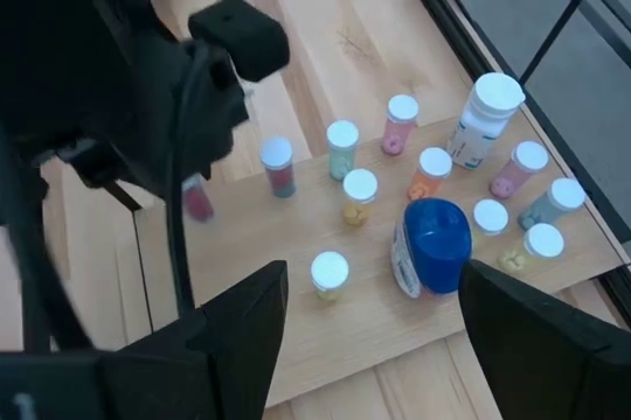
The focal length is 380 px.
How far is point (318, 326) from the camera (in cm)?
31.0
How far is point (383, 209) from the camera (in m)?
0.35
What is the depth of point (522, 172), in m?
0.32
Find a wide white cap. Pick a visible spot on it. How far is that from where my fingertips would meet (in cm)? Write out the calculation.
Where the fingertips would meet: pixel (376, 276), depth ≈ 10.9 cm
Wide white cap: pixel (543, 239), depth ≈ 28.1 cm
Forward = object depth − fingertip depth = 28.1 − 10.9 = 17.2 cm
Right of the fingertips ≈ 14.1 cm
Down from the fingertips ≈ 0.3 cm
Distance = √(forward² + right² + down²) = √(17.2² + 14.1² + 0.3²) = 22.2 cm
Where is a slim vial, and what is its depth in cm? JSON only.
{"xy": [528, 159], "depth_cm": 31.0}
